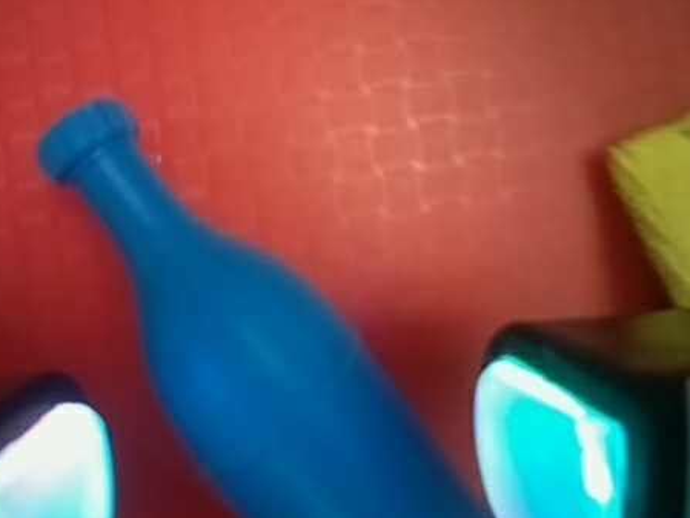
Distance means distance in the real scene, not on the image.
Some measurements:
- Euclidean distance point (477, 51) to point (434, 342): 6 centimeters.
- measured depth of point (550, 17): 10 centimeters.
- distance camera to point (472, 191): 10 centimeters.
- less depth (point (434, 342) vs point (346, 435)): Point (346, 435).
